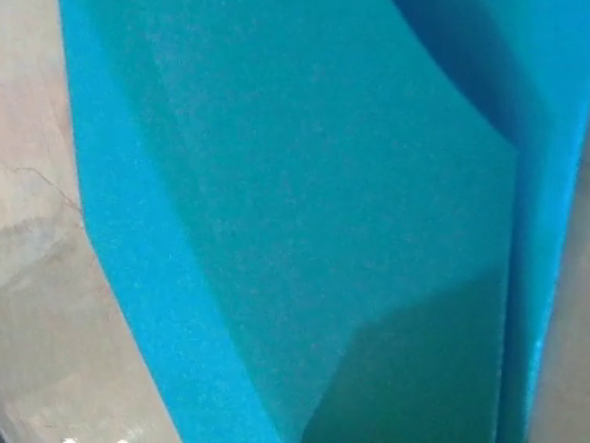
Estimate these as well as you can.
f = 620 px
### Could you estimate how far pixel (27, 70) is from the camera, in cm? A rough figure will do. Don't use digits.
Thirteen centimetres

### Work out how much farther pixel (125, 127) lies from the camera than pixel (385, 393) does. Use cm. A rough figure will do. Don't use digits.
Three centimetres

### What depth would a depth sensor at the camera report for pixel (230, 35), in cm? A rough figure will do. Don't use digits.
Seven centimetres

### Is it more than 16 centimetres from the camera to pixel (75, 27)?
Nope

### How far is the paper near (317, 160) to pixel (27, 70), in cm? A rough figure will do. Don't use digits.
Nine centimetres

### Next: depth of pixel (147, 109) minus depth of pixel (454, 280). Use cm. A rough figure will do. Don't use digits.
Three centimetres

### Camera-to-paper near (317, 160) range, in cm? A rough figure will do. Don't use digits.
Seven centimetres

